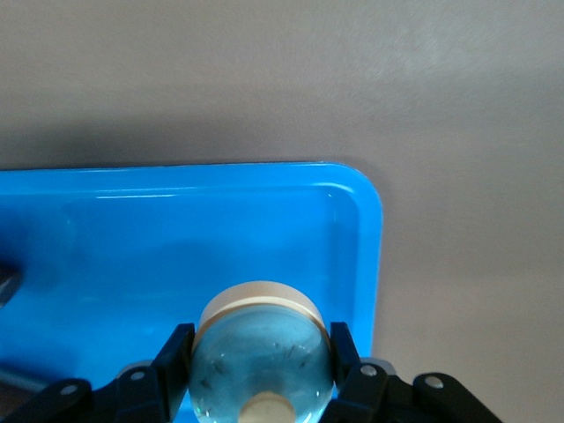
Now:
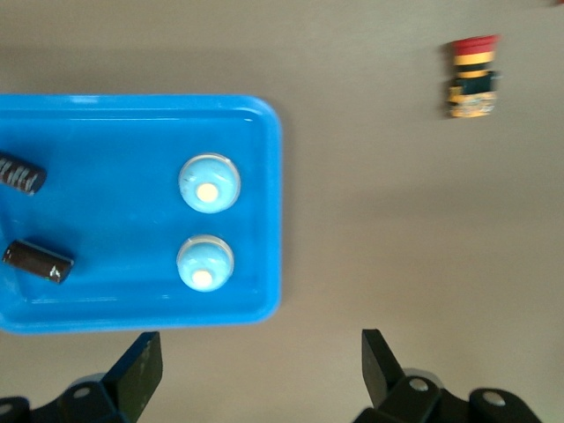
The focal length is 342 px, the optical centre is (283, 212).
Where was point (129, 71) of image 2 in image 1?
[141, 125]
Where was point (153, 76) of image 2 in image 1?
[178, 130]
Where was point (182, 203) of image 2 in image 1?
hidden
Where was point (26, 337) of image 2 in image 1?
out of view
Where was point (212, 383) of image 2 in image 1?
out of view
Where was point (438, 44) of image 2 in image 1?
out of view
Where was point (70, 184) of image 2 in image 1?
[56, 288]
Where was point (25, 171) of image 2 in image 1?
out of view
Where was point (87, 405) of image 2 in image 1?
on the gripper
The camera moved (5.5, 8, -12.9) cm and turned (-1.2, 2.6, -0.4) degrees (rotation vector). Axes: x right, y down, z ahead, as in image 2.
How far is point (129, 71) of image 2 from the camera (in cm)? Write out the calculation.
Match in image 1: (141, 125)
Lens distortion: small
Without the rotation = (141, 125) rotated by (1.2, -2.6, 0.4) degrees = (122, 114)
Shift in y = 114 - 71 = 43 px
Pixels from centre = 114 - 212 = -98 px
Depth = (focal length * move down - pixels from centre * move ahead) / shift = (342 * 8 - (-98) * (-12.9)) / 43 = (2736 - 1264.2) / 43 = 1471.8 / 43 = 34.2 cm
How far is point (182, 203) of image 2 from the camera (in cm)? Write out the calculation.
Match in image 1: hidden, so can't triangulate
Depth: about 38.7 cm
